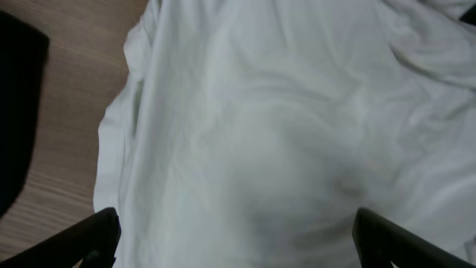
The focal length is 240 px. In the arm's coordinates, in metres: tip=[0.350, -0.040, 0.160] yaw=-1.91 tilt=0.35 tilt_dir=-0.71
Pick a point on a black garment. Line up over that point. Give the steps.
Black garment: pixel (24, 42)
Where the gripper would land: (217, 145)
Offset right in the image ~ -0.174 m
Offset up in the image ~ 0.099 m
Image right, in the arm's axes = (cos(yaw), sin(yaw)) = (cos(-1.91), sin(-1.91)) = (-0.333, -0.943)
Image up, in the arm's axes = (-sin(yaw), cos(yaw)) = (0.943, -0.333)
Move = offset right * image right + offset up * image up = -0.174 * (-0.333, -0.943) + 0.099 * (0.943, -0.333) = (0.151, 0.131) m
New position = tip + move = (0.350, -0.040) + (0.151, 0.131) = (0.501, 0.091) m
Length of the move = sqrt(0.151**2 + 0.131**2) = 0.200 m
Lined up already (within 0.02 m)? 0.200 >= 0.02, so no
